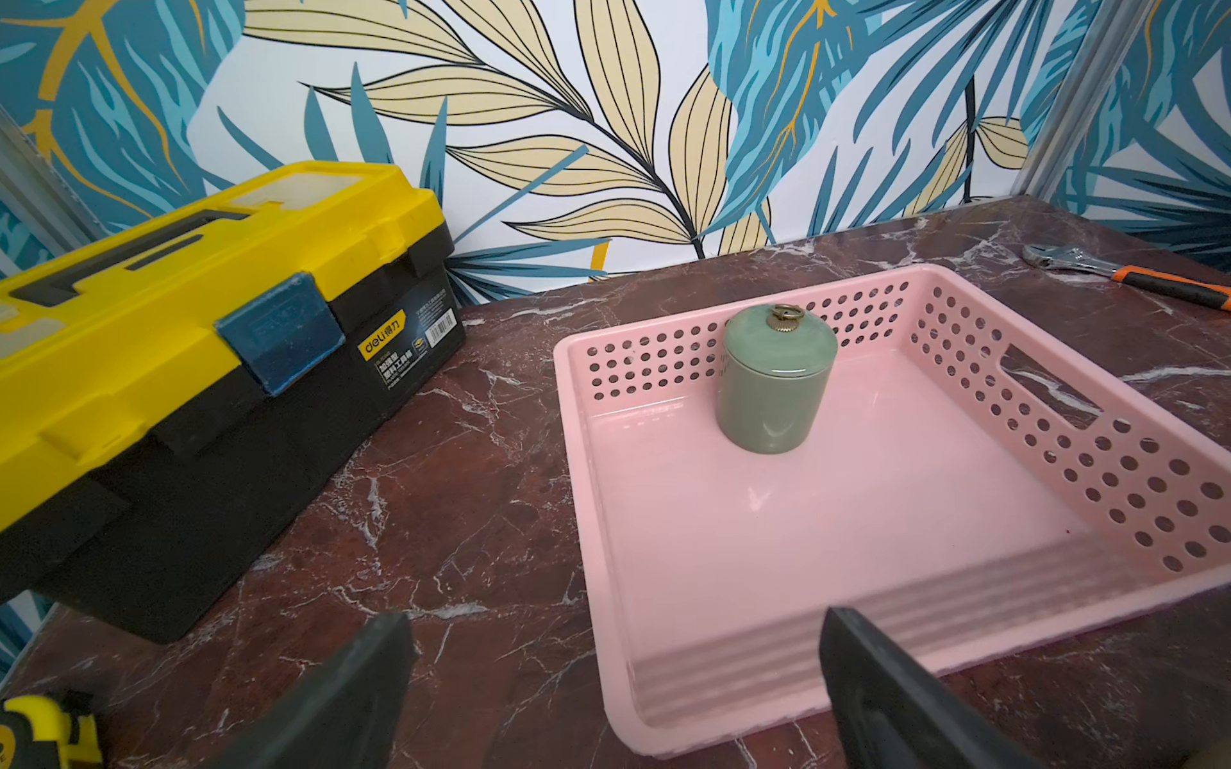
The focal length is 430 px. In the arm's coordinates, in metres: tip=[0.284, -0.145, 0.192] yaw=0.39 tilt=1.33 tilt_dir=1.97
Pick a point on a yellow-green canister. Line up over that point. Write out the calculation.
Yellow-green canister: pixel (779, 345)
Spot straight below the gripper: (627, 747)
Offset right in the image ≈ 0.113 m
Offset up in the image ≈ 0.204 m
Image right, in the arm's axes = (cos(yaw), sin(yaw)) = (cos(0.39), sin(0.39)) = (0.925, 0.380)
Image up, in the arm's axes = (-sin(yaw), cos(yaw)) = (-0.380, 0.925)
Move = offset right × image right + offset up × image up = 0.113 × (0.925, 0.380) + 0.204 × (-0.380, 0.925) = (0.027, 0.232) m
Goal = tip + move = (0.284, -0.145) + (0.027, 0.232) = (0.311, 0.087) m
Length of the move = √(0.027² + 0.232²) = 0.234 m
Lined up before moving (within 0.02 m)? 0.234 ≥ 0.02, so no
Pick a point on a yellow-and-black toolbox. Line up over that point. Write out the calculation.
Yellow-and-black toolbox: pixel (211, 348)
Spot straight below the gripper: (627, 747)
Offset right in the image ≈ -0.245 m
Offset up in the image ≈ 0.171 m
Image right, in the arm's axes = (cos(yaw), sin(yaw)) = (cos(0.39), sin(0.39)) = (0.925, 0.380)
Image up, in the arm's axes = (-sin(yaw), cos(yaw)) = (-0.380, 0.925)
Move = offset right × image right + offset up × image up = -0.245 × (0.925, 0.380) + 0.171 × (-0.380, 0.925) = (-0.292, 0.065) m
Goal = tip + move = (0.284, -0.145) + (-0.292, 0.065) = (-0.008, -0.080) m
Length of the move = √((-0.292)² + 0.065²) = 0.299 m
Lined up before moving (within 0.02 m)? 0.299 ≥ 0.02, so no
